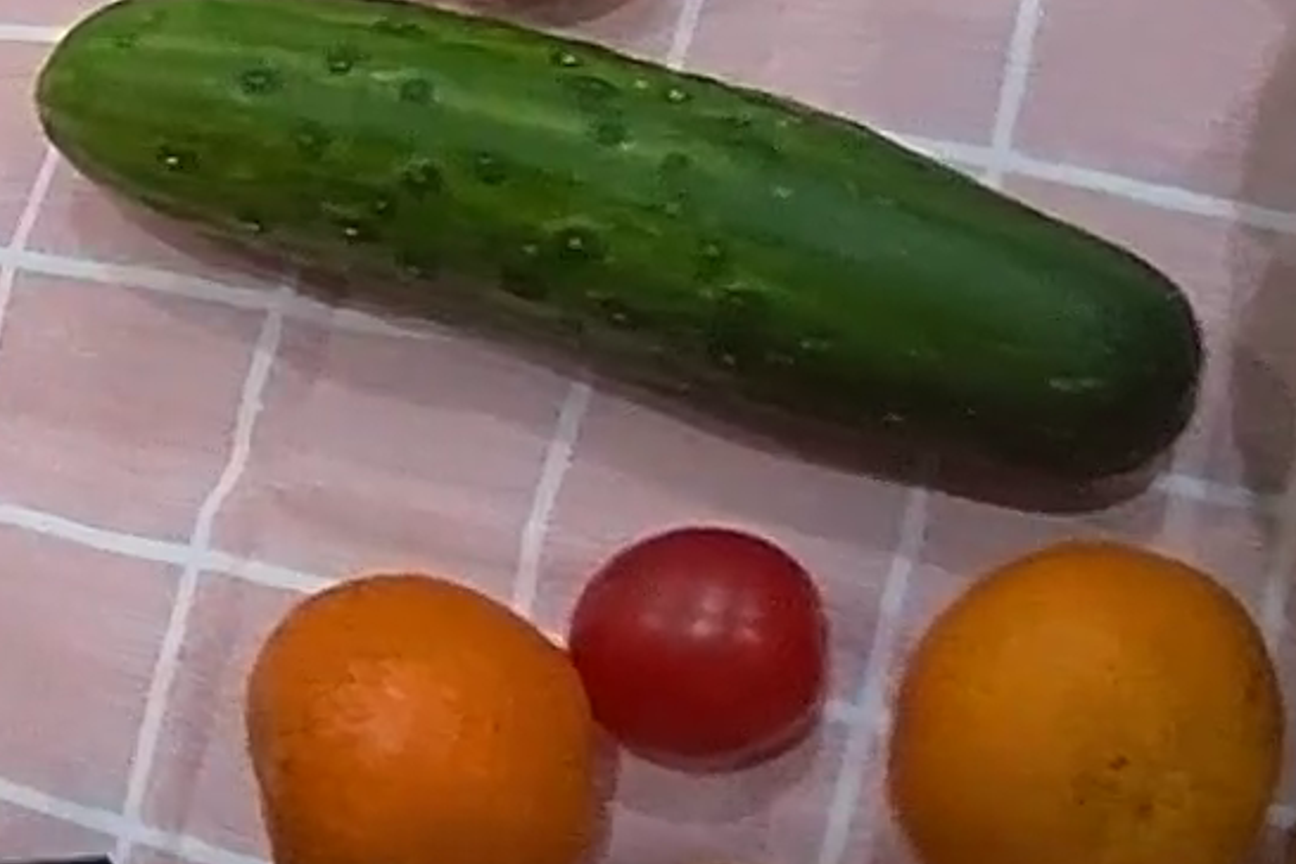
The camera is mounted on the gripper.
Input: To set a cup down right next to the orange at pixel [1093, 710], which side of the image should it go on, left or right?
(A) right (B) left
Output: A
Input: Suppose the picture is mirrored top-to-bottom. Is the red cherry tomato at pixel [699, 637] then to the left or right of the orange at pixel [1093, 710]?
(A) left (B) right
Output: A
